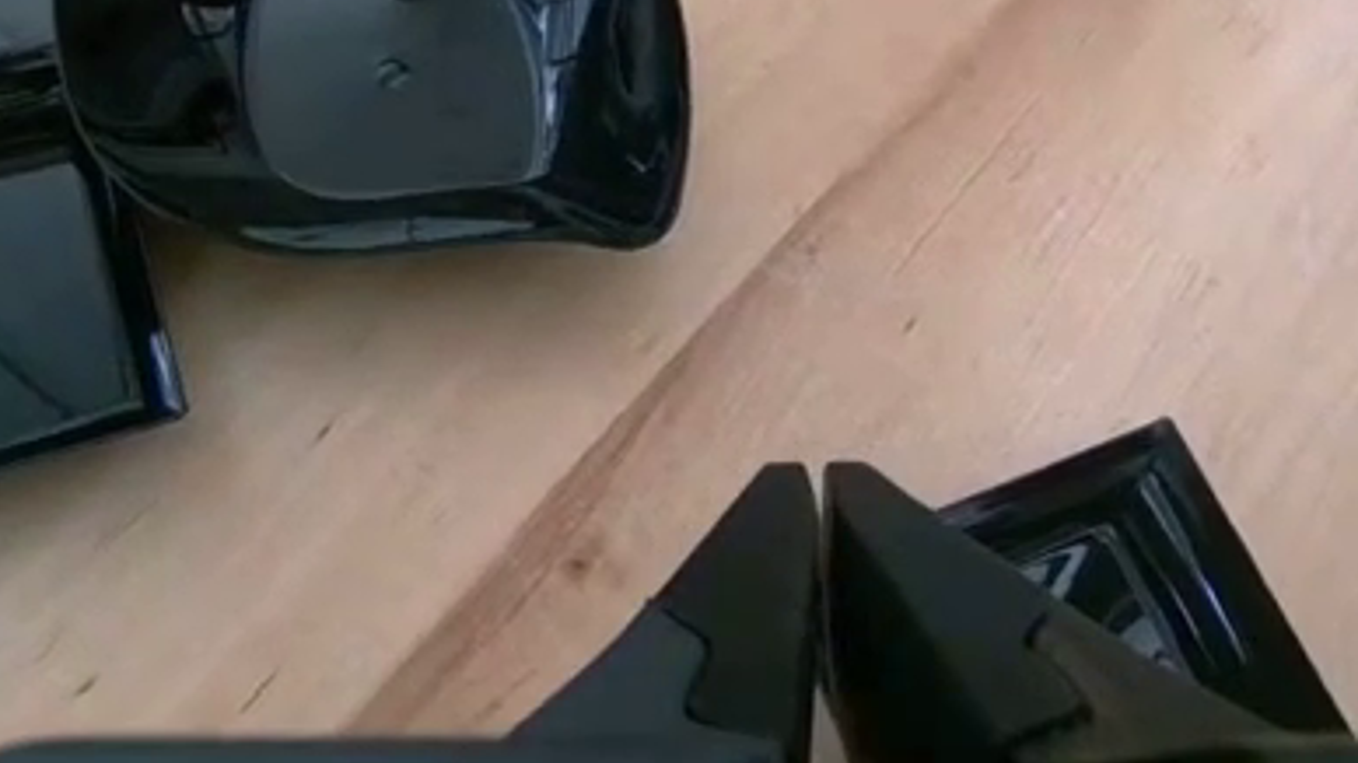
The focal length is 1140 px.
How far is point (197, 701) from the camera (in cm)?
14.0
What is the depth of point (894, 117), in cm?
19.6
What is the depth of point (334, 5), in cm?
18.4
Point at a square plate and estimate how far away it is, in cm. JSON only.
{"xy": [1111, 523], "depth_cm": 16.1}
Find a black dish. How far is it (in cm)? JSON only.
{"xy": [372, 36], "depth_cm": 18.3}
